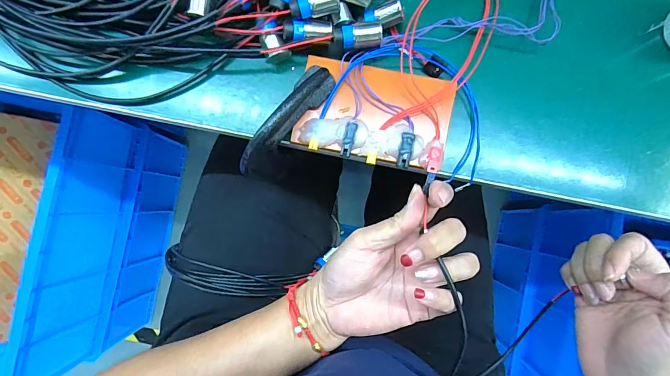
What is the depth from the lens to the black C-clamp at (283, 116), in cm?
28.1
